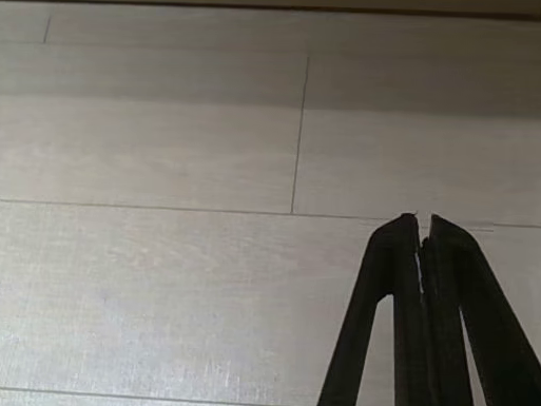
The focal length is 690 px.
Prompt: The spot at (27, 160) — depth (inches)?
Response: Roughly 31.0 in

Prompt: The spot at (80, 243) — depth (inches)?
Response: Roughly 29.2 in

Prompt: The spot at (433, 102) — depth (inches)?
Response: Roughly 29.2 in

Prompt: The spot at (378, 25) — depth (inches)?
Response: Roughly 31.0 in

